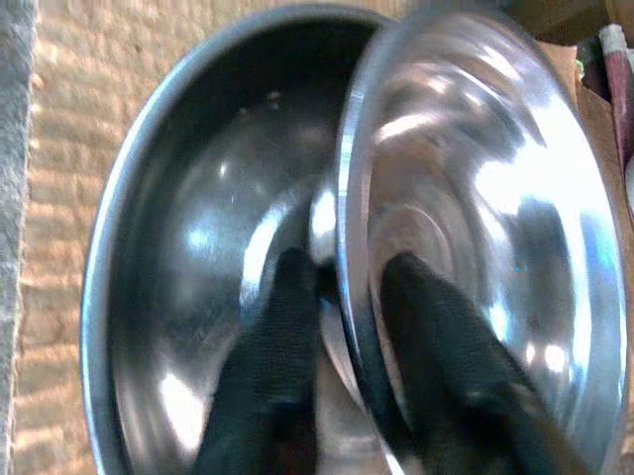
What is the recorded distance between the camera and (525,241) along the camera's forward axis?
166mm

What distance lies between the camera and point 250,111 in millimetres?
117

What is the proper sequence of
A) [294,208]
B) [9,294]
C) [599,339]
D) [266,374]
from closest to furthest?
1. [266,374]
2. [9,294]
3. [294,208]
4. [599,339]

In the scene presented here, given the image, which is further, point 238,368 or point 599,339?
point 599,339

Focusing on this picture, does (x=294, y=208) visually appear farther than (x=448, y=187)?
No

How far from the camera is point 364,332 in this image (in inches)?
2.87

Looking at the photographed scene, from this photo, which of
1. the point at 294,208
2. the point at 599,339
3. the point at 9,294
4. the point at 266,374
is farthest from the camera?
the point at 599,339

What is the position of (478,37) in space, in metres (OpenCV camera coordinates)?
(0.050, -0.061, 0.125)

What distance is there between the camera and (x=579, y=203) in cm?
16.1

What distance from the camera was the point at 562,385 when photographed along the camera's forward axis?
0.503ft

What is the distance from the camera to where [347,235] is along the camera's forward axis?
7.4cm

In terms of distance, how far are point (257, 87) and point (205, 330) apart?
0.223ft

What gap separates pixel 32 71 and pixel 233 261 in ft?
0.215

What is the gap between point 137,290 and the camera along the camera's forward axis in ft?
0.299

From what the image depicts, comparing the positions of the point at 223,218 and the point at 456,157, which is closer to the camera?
the point at 223,218

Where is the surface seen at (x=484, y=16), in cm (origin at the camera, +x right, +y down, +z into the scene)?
(5.0, -6.5, 11.9)

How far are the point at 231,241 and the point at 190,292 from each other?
0.71 inches

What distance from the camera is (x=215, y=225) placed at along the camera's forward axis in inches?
4.34

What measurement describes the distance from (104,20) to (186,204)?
0.052 meters

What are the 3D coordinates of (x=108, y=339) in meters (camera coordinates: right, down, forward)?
(-0.037, 0.019, 0.071)

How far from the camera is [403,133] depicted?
0.135m

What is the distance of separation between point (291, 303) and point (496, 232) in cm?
12.0
